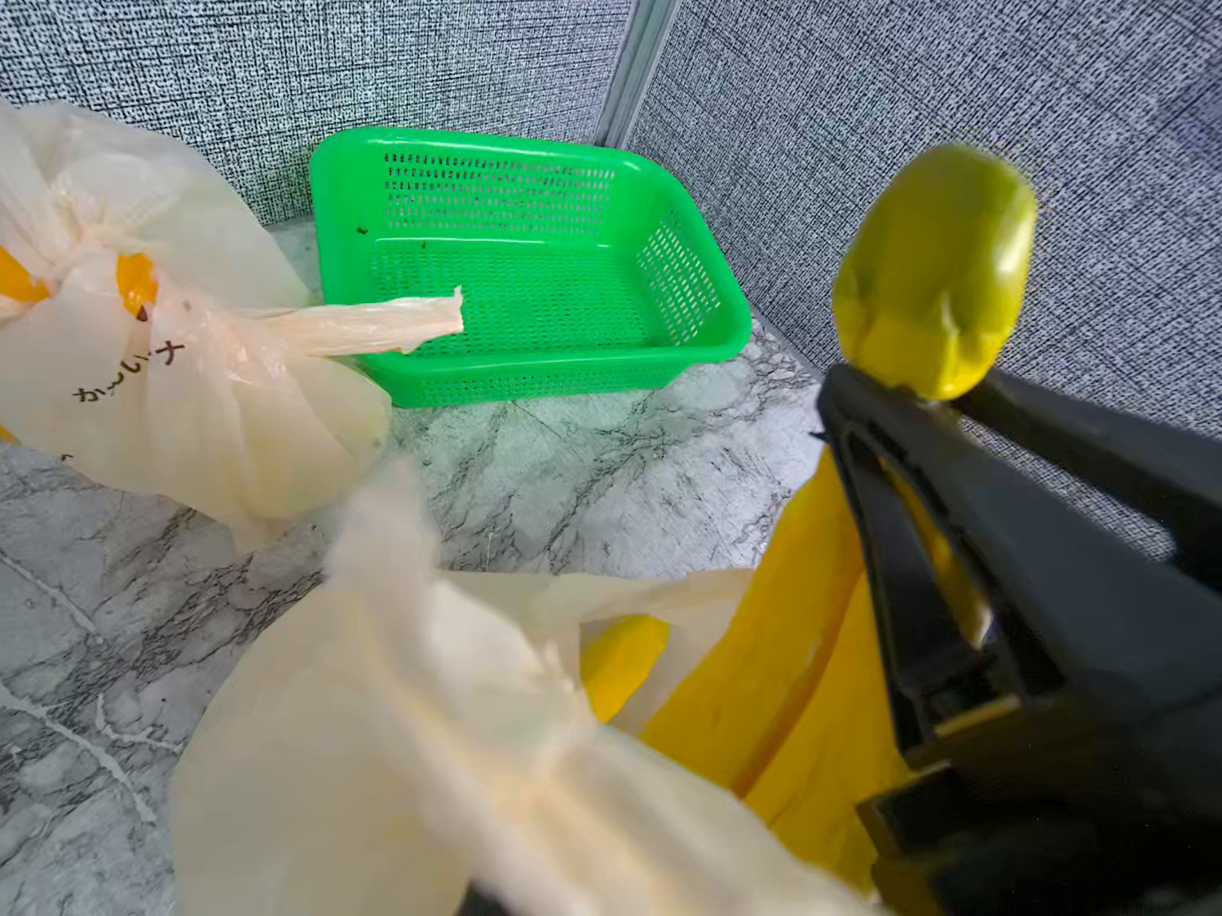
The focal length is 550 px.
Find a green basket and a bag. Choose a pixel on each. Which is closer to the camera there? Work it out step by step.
Green basket: at (571, 238), depth ≈ 61.7 cm
Bag: at (92, 286), depth ≈ 21.2 cm
Compare the depths: 21.2 < 61.7
Closer: bag
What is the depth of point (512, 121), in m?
0.68
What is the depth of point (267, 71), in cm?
47.0
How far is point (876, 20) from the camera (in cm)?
52.2
